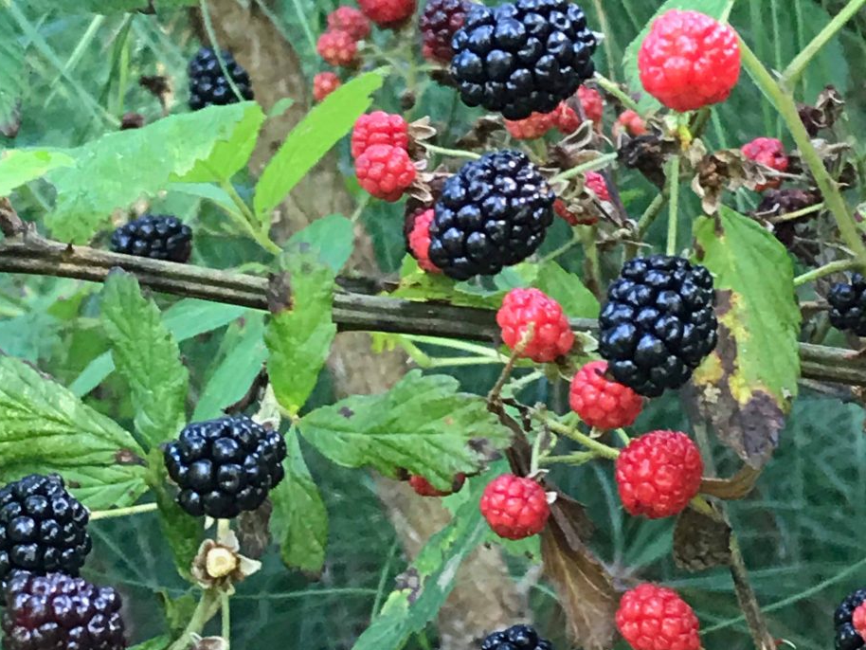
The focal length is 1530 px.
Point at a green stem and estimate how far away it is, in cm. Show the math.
Pixel: (673, 203)
Edges: (671, 254), (675, 155)
Span in pixels = √((675 - 671)² + (254 - 155)²) = 99 px
Physical span ≈ 1.5 cm
Depth = focal length × physical span / span in pixels = 1530 × 1.5 / 99 = 23.2 cm
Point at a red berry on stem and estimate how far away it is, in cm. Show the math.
Pixel: (689, 60)
Edges: (637, 53), (740, 66)
Span in pixels = √((740 - 637)² + (66 - 53)²) = 104 px
Physical span ≈ 1.5 cm
Depth = focal length × physical span / span in pixels = 1530 × 1.5 / 104 = 22.1 cm
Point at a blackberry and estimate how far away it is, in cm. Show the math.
Pixel: (658, 323)
Edges: (637, 391), (677, 257)
Span in pixels = √((677 - 637)² + (391 - 257)²) = 140 px
Physical span ≈ 2.0 cm
Depth = focal length × physical span / span in pixels = 1530 × 2.0 / 140 = 21.9 cm
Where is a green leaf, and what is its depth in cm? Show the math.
Pixel: (749, 334)
Edges: (744, 216), (755, 464)
Span in pixels = √((755 - 744)² + (464 - 216)²) = 248 px
Physical span ≈ 3.7 cm
Depth = focal length × physical span / span in pixels = 1530 × 3.7 / 248 = 22.8 cm
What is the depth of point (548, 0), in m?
0.241
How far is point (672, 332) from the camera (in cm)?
22.0
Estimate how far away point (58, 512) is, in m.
0.223
